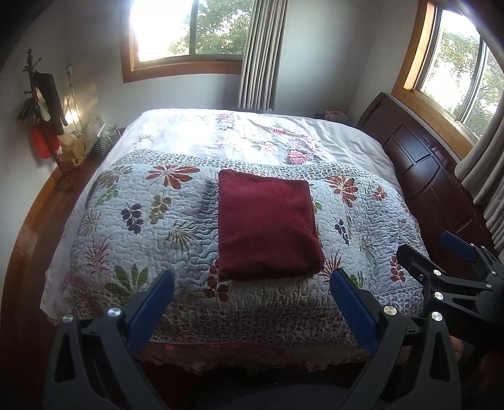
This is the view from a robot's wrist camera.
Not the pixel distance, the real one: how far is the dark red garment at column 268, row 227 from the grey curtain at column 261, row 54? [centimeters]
181.5 cm.

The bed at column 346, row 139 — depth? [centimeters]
118.5 cm.

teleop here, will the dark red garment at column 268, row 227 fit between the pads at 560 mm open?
Yep.

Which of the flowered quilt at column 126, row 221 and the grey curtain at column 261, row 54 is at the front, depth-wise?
The flowered quilt.

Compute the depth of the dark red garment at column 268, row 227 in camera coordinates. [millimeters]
431 mm.

